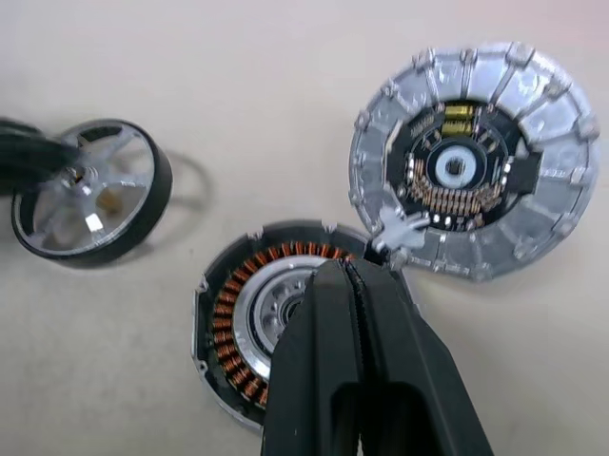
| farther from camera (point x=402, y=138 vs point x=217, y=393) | Point x=402, y=138 |
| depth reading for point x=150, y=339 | 17 cm |
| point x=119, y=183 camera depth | 19 cm |
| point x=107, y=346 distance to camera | 17 cm |
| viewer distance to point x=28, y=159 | 17 cm |
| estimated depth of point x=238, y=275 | 17 cm |
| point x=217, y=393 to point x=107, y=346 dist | 7 cm |
